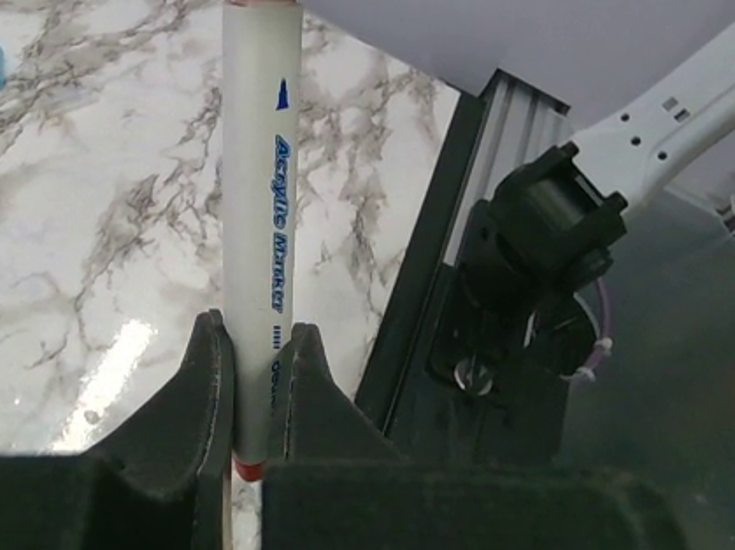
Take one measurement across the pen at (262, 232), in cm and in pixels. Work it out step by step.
Physical size ≈ 1.2 cm
Opposite edges: (224, 232), (294, 233)
Size in the image = sqrt((294 - 224)^2 + (233 - 232)^2) = 70 px
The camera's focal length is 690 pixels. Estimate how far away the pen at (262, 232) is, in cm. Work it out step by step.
Depth = focal length * physical size / size in the image = 690 * 1.2 / 70 = 11.8 cm
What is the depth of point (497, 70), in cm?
77.1
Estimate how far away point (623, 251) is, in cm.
65.9
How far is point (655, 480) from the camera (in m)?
0.514
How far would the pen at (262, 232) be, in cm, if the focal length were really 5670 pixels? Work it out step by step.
Depth = focal length * physical size / size in the image = 5670 * 1.2 / 70 = 97.2 cm
